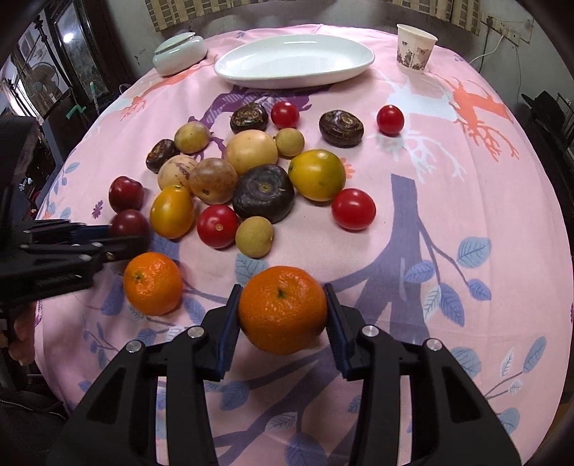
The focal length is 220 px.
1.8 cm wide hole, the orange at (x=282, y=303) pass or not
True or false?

false

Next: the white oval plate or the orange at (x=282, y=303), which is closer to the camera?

the orange

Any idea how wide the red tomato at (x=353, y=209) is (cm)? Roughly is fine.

about 3 cm

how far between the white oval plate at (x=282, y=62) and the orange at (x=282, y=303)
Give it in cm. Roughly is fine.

about 38 cm

